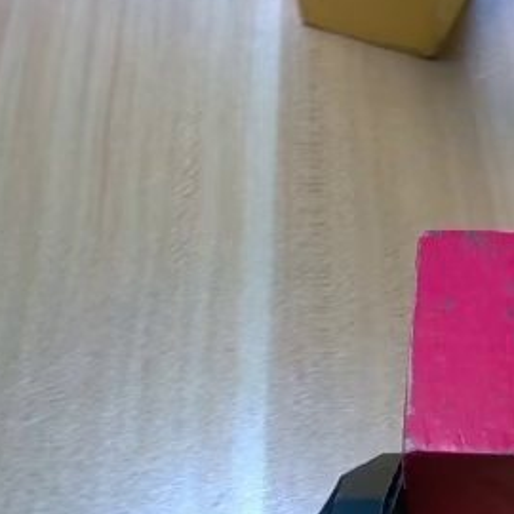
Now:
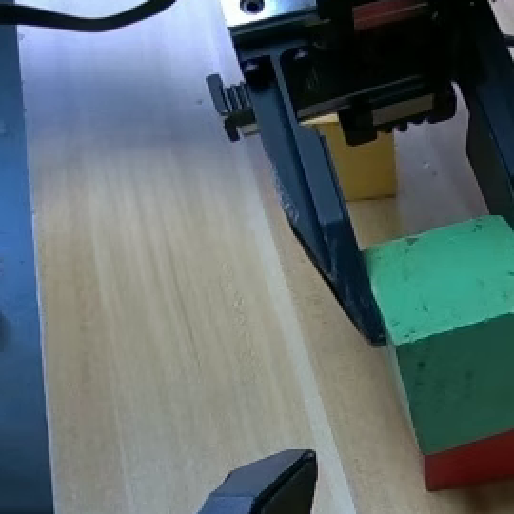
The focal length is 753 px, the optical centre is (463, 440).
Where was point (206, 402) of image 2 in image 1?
[84, 309]
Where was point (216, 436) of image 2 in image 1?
[79, 370]
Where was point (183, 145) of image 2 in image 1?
out of view
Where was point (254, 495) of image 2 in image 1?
on the gripper
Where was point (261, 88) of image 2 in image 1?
out of view
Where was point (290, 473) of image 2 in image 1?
on the gripper
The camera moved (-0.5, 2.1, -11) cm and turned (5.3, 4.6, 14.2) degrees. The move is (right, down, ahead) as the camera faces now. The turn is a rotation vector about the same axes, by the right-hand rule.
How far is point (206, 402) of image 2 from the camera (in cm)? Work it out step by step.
Same point in image 1: (84, 309)
Lens distortion: small
With the camera's turn undone = (84, 309) rotated by (-5.3, -4.6, -14.2) degrees = (-5, 483)
Shift in x = -5 - 206 = -211 px
Pixels from centre = -5 - 463 = -468 px
Depth = (focal length · move right - pixels from centre · move ahead) / shift = (753 · (-0.5) - (-468) · (-11)) / (-211) = (-376.5 - 5148) / (-211) = -5524.5 / (-211) = 26.2 cm
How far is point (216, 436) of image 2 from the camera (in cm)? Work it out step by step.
Same point in image 1: (79, 370)
Lens distortion: small
With the camera's turn undone = (79, 370) rotated by (-5.3, -4.6, -14.2) degrees = (2, 546)
Shift in x = 2 - 216 = -214 px
Pixels from centre = 2 - 463 = -461 px
Depth = (focal length · move right - pixels from centre · move ahead) / shift = (753 · (-0.5) - (-461) · (-11)) / (-214) = (-376.5 - 5071) / (-214) = -5447.5 / (-214) = 25.5 cm
